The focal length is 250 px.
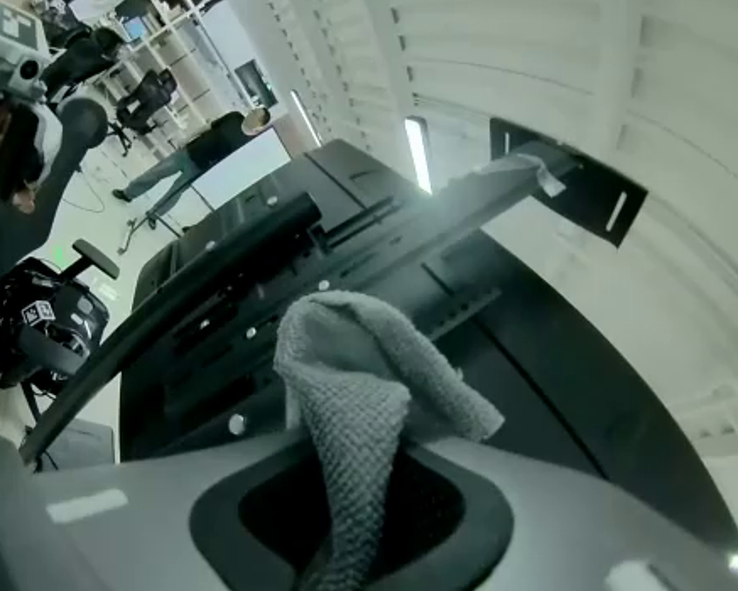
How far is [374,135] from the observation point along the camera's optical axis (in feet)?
10.463

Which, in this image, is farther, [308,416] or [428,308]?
[428,308]

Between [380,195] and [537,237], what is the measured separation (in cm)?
160.5

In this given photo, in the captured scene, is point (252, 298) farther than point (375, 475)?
Yes

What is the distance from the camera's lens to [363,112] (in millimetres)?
2970

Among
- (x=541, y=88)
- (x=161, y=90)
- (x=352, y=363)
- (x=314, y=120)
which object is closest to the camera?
(x=352, y=363)

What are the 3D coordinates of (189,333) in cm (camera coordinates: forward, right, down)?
(35.5, -28.5, 6.1)

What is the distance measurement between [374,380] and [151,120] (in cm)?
428.7

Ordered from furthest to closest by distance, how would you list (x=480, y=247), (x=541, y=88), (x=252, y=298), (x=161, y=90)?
(x=161, y=90) → (x=541, y=88) → (x=480, y=247) → (x=252, y=298)

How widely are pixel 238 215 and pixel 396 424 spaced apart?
433 millimetres

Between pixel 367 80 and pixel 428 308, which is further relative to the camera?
pixel 367 80

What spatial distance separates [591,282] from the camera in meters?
1.425

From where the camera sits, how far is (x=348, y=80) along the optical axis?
2.681 metres

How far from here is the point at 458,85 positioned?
1490 millimetres

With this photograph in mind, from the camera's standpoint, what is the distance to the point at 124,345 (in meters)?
0.262

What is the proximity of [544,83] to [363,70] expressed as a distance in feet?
6.924

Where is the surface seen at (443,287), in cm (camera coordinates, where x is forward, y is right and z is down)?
(32.2, 9.6, -1.0)

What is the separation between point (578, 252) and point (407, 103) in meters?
1.909

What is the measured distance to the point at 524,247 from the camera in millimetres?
1767

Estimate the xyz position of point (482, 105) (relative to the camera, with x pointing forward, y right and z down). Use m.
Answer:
(1.449, 0.791, -1.310)

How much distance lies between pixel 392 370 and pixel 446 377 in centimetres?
2.3

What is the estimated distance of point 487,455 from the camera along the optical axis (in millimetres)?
68

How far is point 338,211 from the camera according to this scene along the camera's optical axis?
1.499 ft
